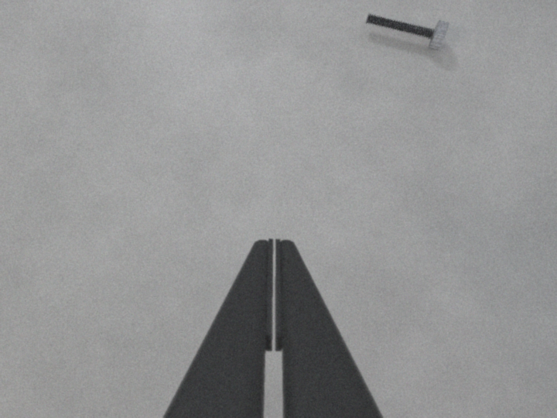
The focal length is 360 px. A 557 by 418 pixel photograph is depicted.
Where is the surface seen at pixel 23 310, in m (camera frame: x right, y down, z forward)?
(-0.120, 0.047, 0.168)

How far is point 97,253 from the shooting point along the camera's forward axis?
0.572ft

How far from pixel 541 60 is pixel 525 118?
40 millimetres

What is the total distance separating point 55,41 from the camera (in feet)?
0.71

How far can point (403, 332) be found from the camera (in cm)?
15.7

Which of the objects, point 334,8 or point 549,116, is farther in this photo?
point 334,8

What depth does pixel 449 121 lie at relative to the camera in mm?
188

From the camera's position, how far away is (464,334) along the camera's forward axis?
0.512ft

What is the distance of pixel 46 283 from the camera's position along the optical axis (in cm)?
17.1

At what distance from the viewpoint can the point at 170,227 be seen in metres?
0.18

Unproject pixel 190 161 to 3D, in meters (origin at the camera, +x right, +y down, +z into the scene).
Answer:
(-0.046, -0.025, 0.188)

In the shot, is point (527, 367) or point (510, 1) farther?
point (510, 1)

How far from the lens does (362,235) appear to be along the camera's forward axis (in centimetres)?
17.2

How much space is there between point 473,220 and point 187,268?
5.48 inches

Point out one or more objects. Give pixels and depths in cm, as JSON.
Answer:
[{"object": "bolt", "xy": [425, 32], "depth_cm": 19.6}]

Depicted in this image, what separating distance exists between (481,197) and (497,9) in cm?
12.0

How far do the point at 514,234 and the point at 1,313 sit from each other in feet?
0.80
